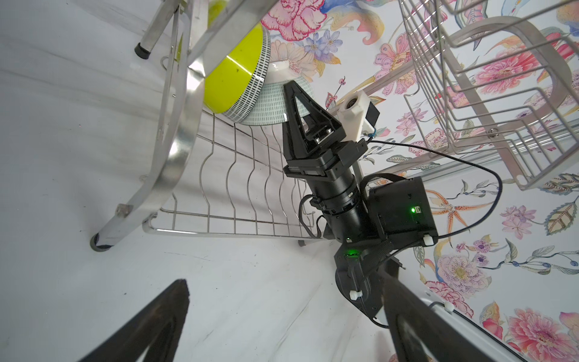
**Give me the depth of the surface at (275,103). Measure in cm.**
23.5 cm

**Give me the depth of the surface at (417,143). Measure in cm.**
69.7 cm

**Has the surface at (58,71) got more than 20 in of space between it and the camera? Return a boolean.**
false

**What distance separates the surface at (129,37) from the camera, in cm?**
26.5 cm

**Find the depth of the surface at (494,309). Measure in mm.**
575 mm

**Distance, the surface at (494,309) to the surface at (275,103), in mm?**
817 mm

